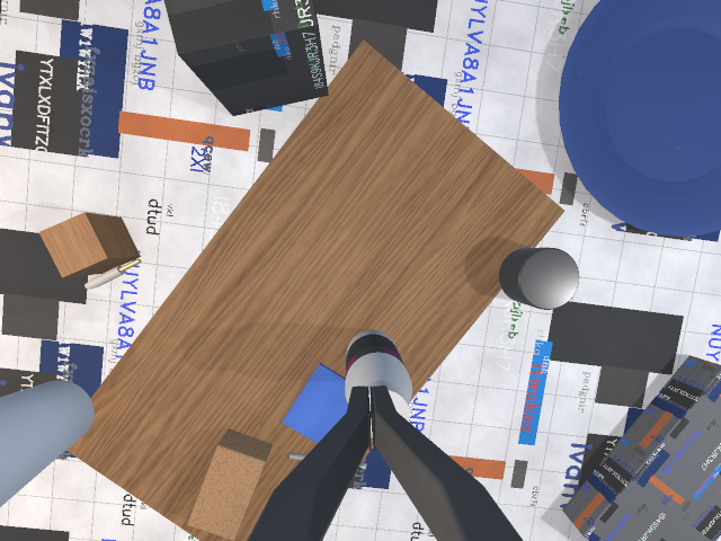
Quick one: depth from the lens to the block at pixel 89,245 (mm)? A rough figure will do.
231

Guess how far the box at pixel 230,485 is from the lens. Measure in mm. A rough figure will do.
259

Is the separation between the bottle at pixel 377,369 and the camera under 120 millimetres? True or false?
false

